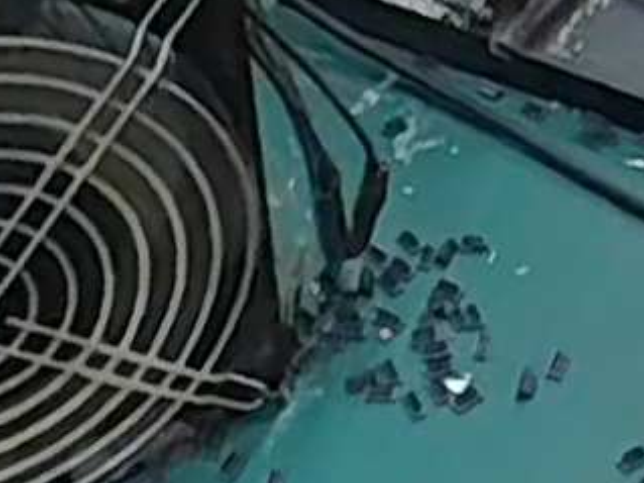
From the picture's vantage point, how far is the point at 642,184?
44.6 cm

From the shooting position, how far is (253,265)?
36.2 cm

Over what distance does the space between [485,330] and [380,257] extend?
4.2cm

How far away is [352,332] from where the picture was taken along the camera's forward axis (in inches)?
16.17

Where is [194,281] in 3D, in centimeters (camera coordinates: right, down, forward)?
(-3.0, 0.9, 35.1)

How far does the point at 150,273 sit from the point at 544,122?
174 mm

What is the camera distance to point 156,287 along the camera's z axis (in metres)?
0.346

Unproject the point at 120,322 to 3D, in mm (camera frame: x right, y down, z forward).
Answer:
(-46, 19, 345)

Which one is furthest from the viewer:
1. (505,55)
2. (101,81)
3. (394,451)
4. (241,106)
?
(505,55)

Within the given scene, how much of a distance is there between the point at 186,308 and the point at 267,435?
0.051 meters

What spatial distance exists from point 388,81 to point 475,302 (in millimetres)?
104

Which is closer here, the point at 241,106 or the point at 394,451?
the point at 241,106

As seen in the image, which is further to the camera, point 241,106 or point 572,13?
point 572,13

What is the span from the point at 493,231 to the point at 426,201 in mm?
25

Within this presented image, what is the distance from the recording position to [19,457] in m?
0.360

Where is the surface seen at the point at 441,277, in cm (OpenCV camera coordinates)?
(3.4, 1.0, 42.1)

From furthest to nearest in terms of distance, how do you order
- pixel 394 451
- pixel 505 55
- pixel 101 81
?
1. pixel 505 55
2. pixel 394 451
3. pixel 101 81

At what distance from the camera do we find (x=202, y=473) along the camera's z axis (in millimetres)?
380

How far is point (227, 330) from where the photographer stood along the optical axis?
1.209 feet

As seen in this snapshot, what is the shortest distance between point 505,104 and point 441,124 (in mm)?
23

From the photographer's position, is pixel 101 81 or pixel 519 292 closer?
pixel 101 81

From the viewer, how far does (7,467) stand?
361 millimetres

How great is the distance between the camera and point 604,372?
1.282ft
